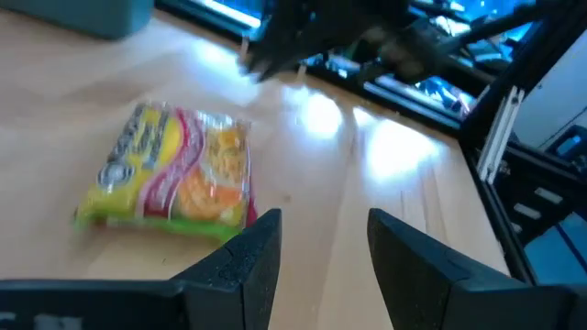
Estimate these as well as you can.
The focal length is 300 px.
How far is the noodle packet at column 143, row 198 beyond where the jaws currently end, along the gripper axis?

58 mm

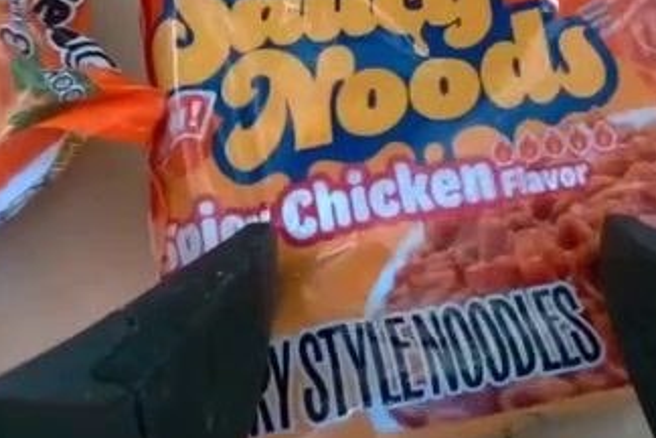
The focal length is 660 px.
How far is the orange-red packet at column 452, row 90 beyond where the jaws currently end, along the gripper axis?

22 mm

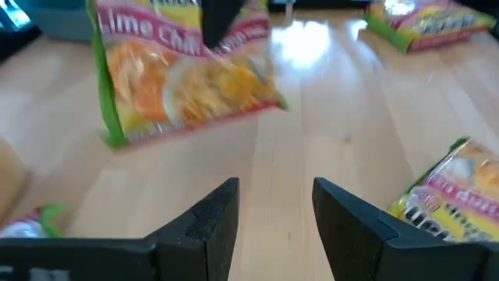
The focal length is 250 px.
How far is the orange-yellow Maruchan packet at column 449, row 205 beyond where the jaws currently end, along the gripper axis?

43 mm

